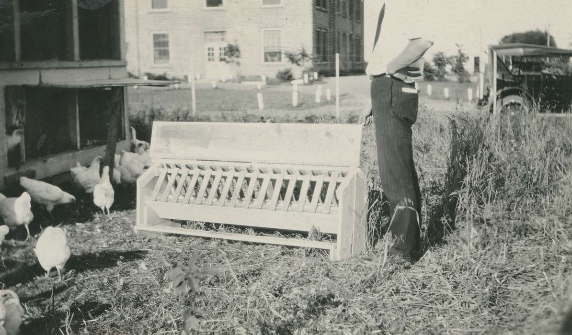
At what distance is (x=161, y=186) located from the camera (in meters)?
4.46

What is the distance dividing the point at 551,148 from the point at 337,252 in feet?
9.07

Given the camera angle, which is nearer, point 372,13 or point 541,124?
point 372,13

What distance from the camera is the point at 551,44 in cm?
1324

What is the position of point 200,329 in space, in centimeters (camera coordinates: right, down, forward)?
(-42, 80, 267)

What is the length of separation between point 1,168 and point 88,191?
0.90 m

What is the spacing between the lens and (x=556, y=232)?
346 centimetres

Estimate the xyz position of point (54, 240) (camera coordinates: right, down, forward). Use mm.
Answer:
(-1506, 475, 3500)

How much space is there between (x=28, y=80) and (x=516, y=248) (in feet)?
17.0

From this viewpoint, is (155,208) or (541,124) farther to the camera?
(541,124)

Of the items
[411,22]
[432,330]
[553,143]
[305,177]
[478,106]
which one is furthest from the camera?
[478,106]

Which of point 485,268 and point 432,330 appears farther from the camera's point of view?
point 485,268

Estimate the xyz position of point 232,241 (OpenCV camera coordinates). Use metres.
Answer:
(-0.42, 0.58, 4.23)

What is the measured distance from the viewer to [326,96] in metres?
17.6

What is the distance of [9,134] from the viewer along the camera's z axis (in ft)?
18.7

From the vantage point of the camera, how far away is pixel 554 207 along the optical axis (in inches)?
146

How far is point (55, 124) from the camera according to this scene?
6637mm

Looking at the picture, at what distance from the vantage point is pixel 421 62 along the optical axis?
10.8ft

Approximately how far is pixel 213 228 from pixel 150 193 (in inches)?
23.3

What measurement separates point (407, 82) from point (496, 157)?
5.61ft

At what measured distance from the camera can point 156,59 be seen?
27.6 metres

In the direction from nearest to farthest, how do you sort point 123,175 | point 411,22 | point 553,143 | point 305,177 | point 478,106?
point 411,22 → point 305,177 → point 553,143 → point 123,175 → point 478,106

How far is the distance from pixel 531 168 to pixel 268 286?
245cm
